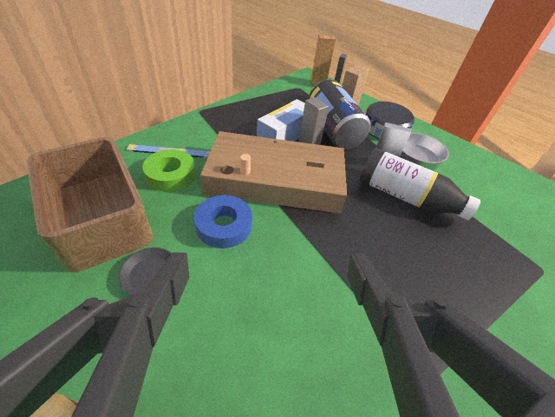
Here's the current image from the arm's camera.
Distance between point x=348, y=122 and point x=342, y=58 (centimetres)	21.8
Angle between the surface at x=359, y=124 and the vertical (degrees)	0
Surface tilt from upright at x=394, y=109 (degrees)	90
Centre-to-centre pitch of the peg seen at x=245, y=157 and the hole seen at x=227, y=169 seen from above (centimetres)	2.4
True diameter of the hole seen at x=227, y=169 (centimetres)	1.8
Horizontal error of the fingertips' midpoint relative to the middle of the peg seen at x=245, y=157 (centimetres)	23.2
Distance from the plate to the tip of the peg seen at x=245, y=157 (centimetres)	2.4
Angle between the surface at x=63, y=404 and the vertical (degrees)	45
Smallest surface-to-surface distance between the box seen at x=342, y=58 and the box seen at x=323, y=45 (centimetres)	1.7
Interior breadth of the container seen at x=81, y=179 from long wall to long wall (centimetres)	8.1
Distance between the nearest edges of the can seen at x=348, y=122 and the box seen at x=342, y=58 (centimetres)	8.7
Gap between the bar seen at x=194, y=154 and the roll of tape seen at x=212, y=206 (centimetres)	10.0
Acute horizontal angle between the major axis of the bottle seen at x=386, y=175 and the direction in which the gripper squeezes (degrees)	33
